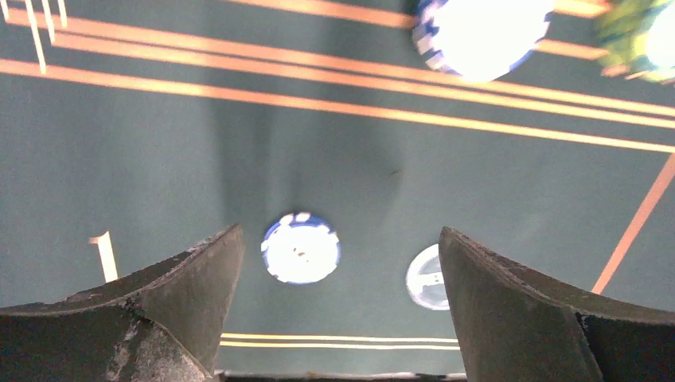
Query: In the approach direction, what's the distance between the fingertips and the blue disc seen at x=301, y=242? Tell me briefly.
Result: Close to 1.1 cm.
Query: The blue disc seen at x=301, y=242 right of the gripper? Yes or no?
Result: No.
